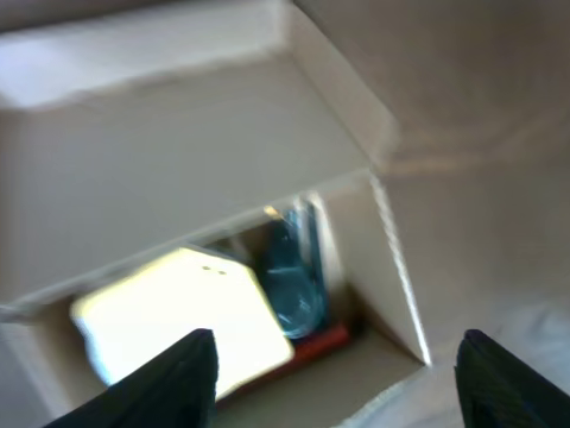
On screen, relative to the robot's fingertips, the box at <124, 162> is higher.
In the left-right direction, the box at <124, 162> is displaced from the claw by 11 cm left.
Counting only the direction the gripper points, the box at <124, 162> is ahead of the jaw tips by 13 cm.
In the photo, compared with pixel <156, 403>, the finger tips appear higher.
